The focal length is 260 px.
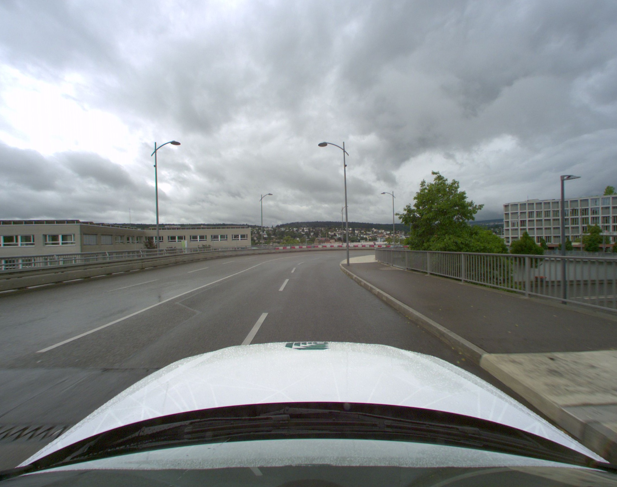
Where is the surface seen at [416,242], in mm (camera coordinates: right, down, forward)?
(5762, -67, 14179)

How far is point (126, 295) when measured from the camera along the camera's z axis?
820 cm

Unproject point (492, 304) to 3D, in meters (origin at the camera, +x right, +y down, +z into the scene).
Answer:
(3.90, 1.28, 5.65)

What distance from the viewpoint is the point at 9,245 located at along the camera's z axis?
38.5 m

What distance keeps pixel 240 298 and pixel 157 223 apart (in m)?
14.2

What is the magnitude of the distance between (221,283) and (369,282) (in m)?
5.78

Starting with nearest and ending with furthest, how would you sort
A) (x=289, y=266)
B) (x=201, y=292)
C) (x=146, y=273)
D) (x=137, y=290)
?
1. (x=201, y=292)
2. (x=137, y=290)
3. (x=146, y=273)
4. (x=289, y=266)

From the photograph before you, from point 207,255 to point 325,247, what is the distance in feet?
90.0

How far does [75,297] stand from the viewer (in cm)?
799

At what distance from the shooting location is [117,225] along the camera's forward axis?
171ft

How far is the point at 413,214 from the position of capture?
14.1m

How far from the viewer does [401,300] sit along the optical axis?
6.45m

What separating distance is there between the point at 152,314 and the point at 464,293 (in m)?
7.69

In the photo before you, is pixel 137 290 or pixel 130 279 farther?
pixel 130 279

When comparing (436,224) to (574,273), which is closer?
(436,224)

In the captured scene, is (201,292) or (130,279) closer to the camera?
(201,292)

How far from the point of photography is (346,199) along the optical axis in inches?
724

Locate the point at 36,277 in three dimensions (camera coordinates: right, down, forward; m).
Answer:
(-10.16, 1.27, 9.61)

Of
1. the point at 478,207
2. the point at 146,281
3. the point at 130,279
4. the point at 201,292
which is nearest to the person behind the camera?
the point at 201,292

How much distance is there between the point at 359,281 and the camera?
1076cm

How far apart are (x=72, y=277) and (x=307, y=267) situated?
1211cm

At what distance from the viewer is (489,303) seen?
5732 mm

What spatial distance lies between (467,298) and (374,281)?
3.89 metres
